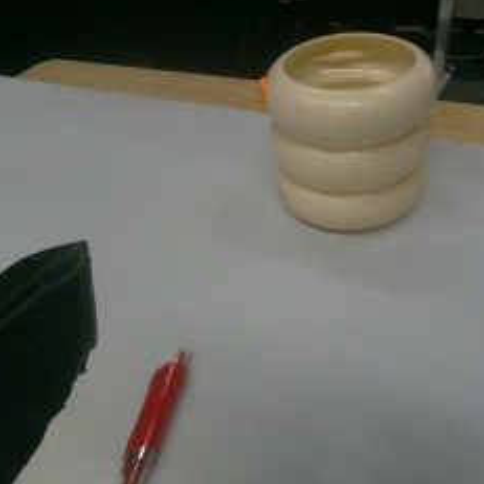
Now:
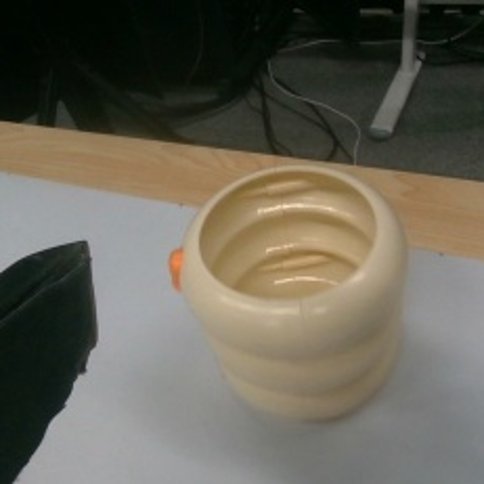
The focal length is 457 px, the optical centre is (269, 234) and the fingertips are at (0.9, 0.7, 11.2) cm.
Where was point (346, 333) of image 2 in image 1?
[388, 127]
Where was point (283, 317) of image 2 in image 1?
[344, 108]
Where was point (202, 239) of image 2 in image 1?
[283, 69]
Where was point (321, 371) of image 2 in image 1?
[366, 163]
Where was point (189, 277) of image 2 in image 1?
[274, 88]
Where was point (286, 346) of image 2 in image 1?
[343, 133]
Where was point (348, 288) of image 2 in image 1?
[386, 94]
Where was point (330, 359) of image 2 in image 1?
[374, 150]
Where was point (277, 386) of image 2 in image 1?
[329, 186]
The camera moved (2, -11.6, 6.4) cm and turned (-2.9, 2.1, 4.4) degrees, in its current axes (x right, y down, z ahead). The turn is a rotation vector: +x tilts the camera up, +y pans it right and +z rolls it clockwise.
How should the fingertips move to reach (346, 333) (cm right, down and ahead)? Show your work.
Match in image 1: (388, 127)
Lens distortion: small
Corrected for the turn = (388, 127) rotated by (2.9, -2.1, -4.4) degrees = (362, 95)
Disparity in y = 95 - 333 = -238 px
Pixels from centre = 95 - 234 = -139 px
Depth = (focal length · move down - pixels from centre · move ahead) / disparity = (457 · (-11.6) - (-139) · 6.4) / (-238) = (-5301.2 - (-889.6)) / (-238) = -4411.6 / (-238) = 18.5 cm
Right of the camera = (x - centre x) · depth / focal length = (346 - 269) · 18.5 / 457 = 3.1 cm
Down from the camera = (y - centre y) · depth / focal length = (333 - 234) · 18.5 / 457 = 4.0 cm
Offset = (right, down, depth) - fingertips = (3.1, 4.0, 18.5) - (0.9, 0.7, 11.2) = (2.2, 3.3, 7.3) cm
Is that point where the fingertips would close? no
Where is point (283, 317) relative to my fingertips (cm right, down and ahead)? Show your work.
Match in image 1: (344, 108)
Lens distortion: small
Corrected for the turn = (344, 108) rotated by (2.9, -2.1, -4.4) degrees = (317, 79)
Disparity in y = 79 - 317 = -238 px
Pixels from centre = 79 - 234 = -155 px
Depth = (focal length · move down - pixels from centre · move ahead) / disparity = (457 · (-11.6) - (-155) · 6.4) / (-238) = (-5301.2 - (-992)) / (-238) = -4309.2 / (-238) = 18.1 cm
Right of the camera = (x - centre x) · depth / focal length = (283 - 269) · 18.1 / 457 = 0.6 cm
Down from the camera = (y - centre y) · depth / focal length = (317 - 234) · 18.1 / 457 = 3.3 cm
Offset = (right, down, depth) - fingertips = (0.6, 3.3, 18.1) - (0.9, 0.7, 11.2) = (-0.3, 2.6, 6.9) cm
Is that point where the fingertips would close? no
